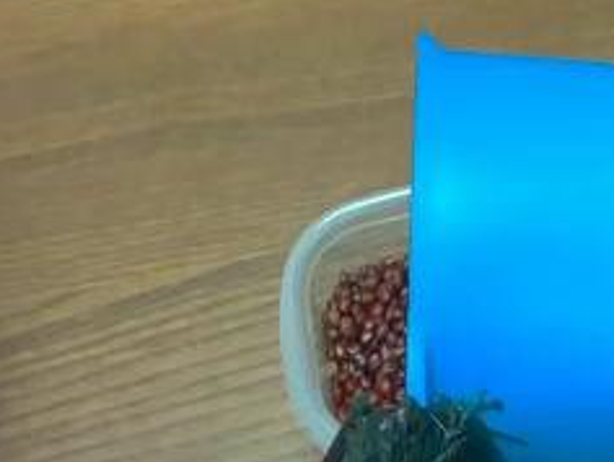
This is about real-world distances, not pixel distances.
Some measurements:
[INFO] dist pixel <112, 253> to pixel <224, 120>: 97 mm
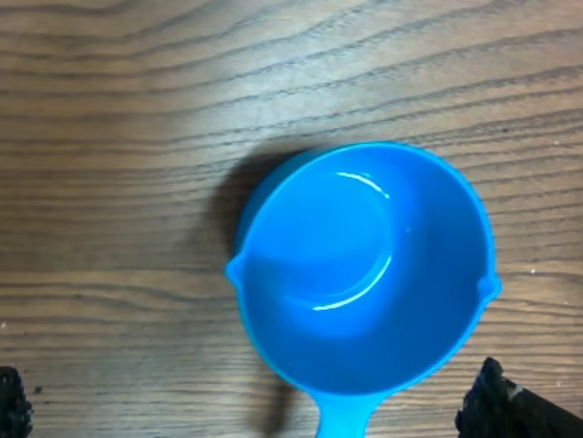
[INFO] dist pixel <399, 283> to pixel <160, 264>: 99 mm
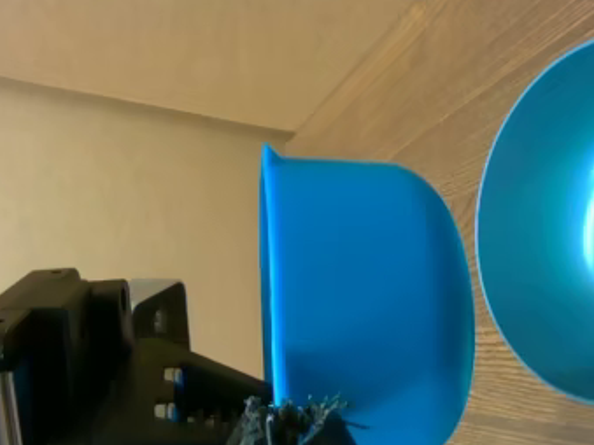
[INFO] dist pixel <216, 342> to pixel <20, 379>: 830 mm
